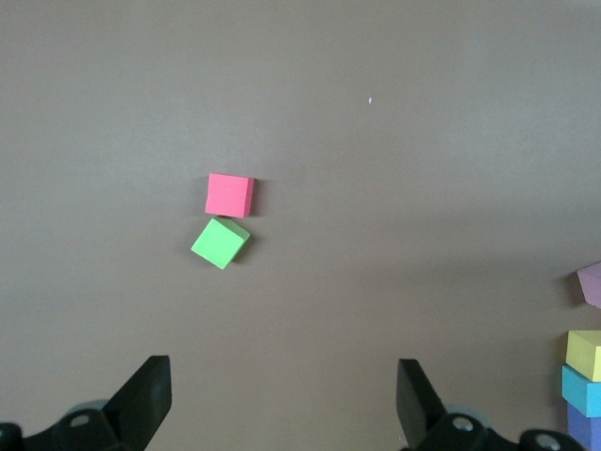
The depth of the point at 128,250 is 661 mm.
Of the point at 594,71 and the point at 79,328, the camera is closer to the point at 594,71.
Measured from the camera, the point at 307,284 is 653 mm away.
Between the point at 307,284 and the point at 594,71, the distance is 567 mm.
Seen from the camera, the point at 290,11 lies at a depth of 601 mm.
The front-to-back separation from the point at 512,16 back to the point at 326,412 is 93 mm.
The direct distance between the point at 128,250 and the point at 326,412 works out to 448 mm.
